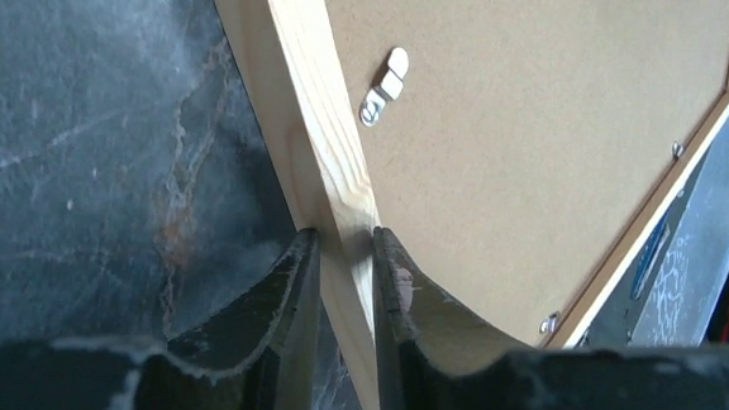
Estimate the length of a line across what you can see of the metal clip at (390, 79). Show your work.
Real size ≈ 2.5 cm
Edges: (366, 125), (405, 53)
Size in pixels = sqrt((405 - 366)^2 + (125 - 53)^2) = 82 px
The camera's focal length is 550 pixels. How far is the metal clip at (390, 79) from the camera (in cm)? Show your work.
Depth = focal length * real size / size in pixels = 550 * 2.5 / 82 = 16.8 cm
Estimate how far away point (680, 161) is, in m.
0.395
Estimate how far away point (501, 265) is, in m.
0.238
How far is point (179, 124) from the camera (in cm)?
12.2
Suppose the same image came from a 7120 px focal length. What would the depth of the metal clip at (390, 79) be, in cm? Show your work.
Depth = focal length * real size / size in pixels = 7120 * 2.5 / 82 = 217.1 cm
